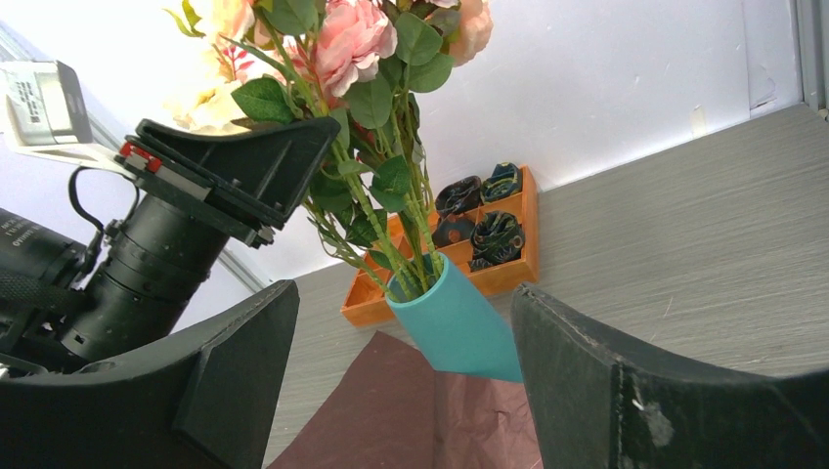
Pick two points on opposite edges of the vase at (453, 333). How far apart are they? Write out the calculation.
True size ~ 8.1 cm
Endpoints: (423, 355), (492, 305)
Apparent size = sqrt((492 - 423)**2 + (355 - 305)**2) = 85 px
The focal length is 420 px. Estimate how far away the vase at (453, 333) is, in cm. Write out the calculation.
Depth = focal length * true size / apparent size = 420 * 8.1 / 85 = 40.0 cm
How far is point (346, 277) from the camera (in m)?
0.933
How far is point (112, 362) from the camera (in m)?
0.078
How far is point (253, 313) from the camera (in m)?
0.110
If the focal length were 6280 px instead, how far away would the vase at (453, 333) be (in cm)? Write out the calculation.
Depth = focal length * true size / apparent size = 6280 * 8.1 / 85 = 598.4 cm
